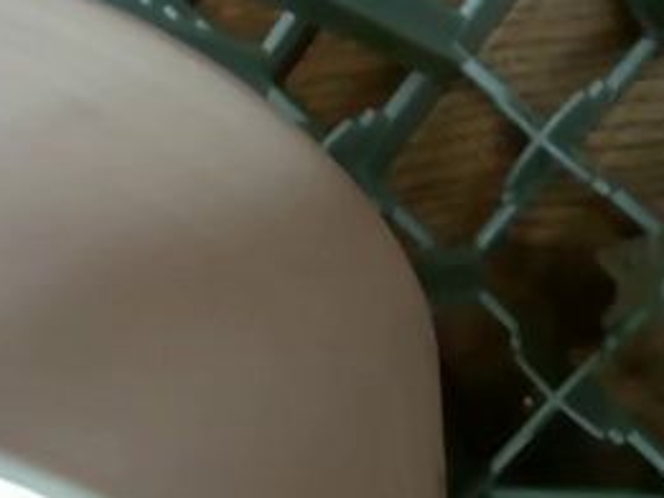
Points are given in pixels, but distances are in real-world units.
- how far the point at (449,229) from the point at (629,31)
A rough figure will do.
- That's roughly 6 cm.
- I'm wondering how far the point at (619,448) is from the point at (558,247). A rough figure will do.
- Somewhere around 5 cm.
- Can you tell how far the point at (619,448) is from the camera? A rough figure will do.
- That's 18 cm.
